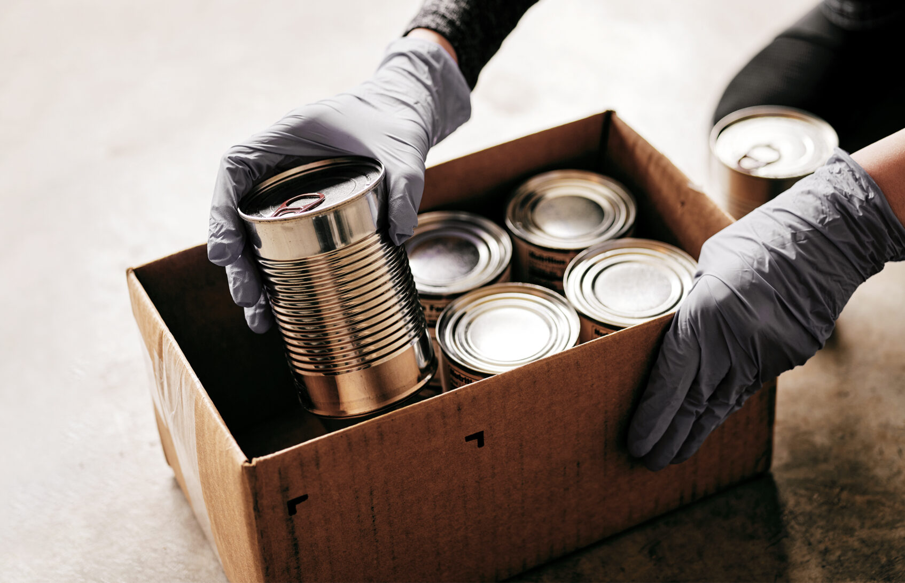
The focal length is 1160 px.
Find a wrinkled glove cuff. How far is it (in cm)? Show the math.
Pixel: (431, 83)
Edges: (402, 38), (458, 126)
Apparent size = √((458 - 402)² + (126 - 38)²) = 104 px
Actual size ≈ 6.1 cm
Distance from the camera = focal length · actual size / apparent size = 1160 · 6.1 / 104 = 68.0 cm
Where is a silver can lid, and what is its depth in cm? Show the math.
Pixel: (311, 189)
Edges: (239, 211), (382, 167)
Apparent size = √((382 - 239)² + (211 - 167)²) = 150 px
Actual size ≈ 7.3 cm
Distance from the camera = focal length · actual size / apparent size = 1160 · 7.3 / 150 = 56.5 cm
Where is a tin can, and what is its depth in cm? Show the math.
Pixel: (338, 288)
Edges: (301, 166), (376, 411)
Apparent size = √((376 - 301)² + (411 - 166)²) = 256 px
Actual size ≈ 12.3 cm
Distance from the camera = focal length · actual size / apparent size = 1160 · 12.3 / 256 = 55.7 cm
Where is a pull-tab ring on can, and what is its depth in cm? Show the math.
Pixel: (301, 208)
Edges: (271, 215), (324, 196)
Apparent size = √((324 - 271)² + (215 - 196)²) = 56 px
Actual size ≈ 2.7 cm
Distance from the camera = focal length · actual size / apparent size = 1160 · 2.7 / 56 = 55.9 cm
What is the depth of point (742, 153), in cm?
72.6
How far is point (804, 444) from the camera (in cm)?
67.1
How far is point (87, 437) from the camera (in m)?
0.721
